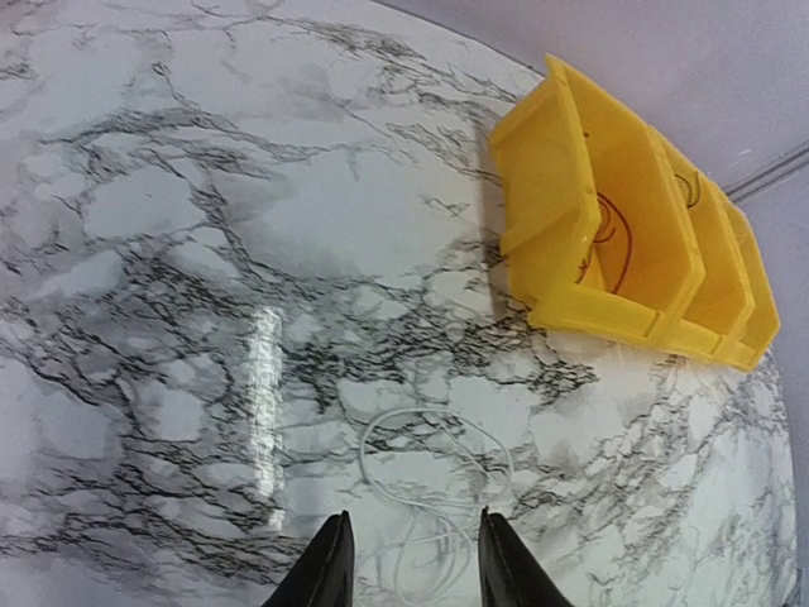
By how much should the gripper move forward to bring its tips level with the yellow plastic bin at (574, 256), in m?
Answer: 0.134 metres
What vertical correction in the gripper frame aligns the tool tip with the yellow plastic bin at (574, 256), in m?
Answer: up: 0.028 metres
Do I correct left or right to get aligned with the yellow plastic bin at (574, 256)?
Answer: right
